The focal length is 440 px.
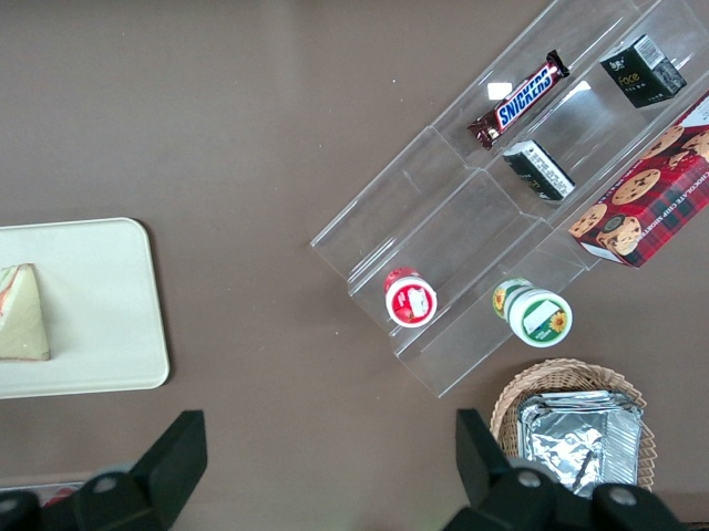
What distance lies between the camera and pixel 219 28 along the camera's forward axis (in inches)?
22.11

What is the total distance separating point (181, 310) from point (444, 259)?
380 mm

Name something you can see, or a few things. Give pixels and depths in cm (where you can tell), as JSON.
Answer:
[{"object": "tray", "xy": [99, 332], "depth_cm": 63.8}, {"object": "pale wedge", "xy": [22, 315]}]

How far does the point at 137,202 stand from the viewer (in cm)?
60.3

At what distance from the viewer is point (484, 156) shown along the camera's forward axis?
1.898 ft

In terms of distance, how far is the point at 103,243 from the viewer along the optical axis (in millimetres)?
613

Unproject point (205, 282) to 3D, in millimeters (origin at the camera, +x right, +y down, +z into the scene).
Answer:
(-220, 29, 620)

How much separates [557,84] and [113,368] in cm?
71.6

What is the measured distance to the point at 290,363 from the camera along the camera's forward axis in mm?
636

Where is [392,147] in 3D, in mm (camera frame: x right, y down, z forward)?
(42, -152, 582)

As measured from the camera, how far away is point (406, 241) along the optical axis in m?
0.603

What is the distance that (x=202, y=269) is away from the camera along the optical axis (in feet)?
2.024

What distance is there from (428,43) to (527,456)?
0.569m

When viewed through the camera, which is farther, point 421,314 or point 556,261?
point 556,261

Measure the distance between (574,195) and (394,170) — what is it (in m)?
0.229

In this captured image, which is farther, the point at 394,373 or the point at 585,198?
the point at 394,373

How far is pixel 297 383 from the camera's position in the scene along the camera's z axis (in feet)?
2.104

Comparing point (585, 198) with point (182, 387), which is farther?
point (182, 387)
